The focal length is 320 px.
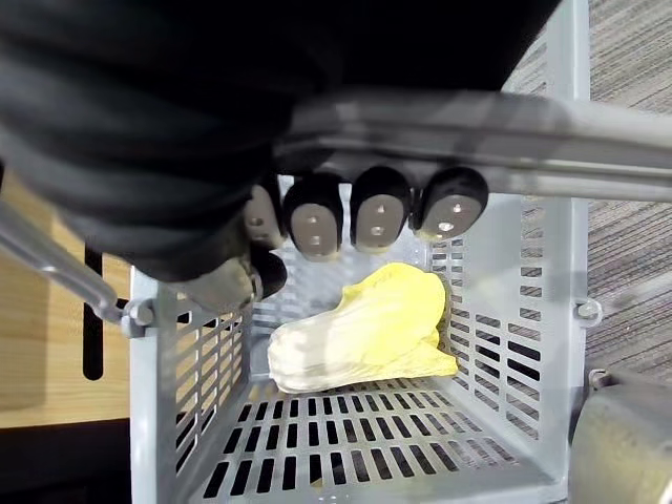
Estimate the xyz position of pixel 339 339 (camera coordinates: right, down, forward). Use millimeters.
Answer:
(12, 72, 304)

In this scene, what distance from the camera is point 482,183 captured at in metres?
0.081

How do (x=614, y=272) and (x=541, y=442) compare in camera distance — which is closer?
(x=541, y=442)

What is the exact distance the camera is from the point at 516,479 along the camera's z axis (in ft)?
0.651

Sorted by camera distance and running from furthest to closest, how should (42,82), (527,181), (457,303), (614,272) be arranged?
(614,272) → (457,303) → (527,181) → (42,82)

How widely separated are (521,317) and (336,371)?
0.161 meters

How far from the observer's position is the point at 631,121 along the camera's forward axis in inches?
2.75

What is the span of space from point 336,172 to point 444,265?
0.274 meters

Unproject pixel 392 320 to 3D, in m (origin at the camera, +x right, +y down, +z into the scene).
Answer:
(0.064, 0.056, 0.313)

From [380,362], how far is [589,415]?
0.166m

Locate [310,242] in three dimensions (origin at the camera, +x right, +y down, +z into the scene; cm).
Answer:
(-0.5, -0.7, 9.5)

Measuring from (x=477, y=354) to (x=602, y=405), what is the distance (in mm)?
127

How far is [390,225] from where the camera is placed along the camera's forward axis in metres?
0.089

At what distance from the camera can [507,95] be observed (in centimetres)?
6.7

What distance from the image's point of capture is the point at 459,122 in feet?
0.220

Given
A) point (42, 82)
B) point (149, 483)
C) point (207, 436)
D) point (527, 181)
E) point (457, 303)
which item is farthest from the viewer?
point (457, 303)

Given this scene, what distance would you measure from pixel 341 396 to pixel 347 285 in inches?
4.40

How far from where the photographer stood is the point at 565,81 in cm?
17.6

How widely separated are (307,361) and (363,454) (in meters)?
0.095

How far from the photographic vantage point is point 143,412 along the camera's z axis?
0.513 ft

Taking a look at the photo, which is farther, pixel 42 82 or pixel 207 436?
pixel 207 436

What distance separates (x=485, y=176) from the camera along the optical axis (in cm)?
8.4
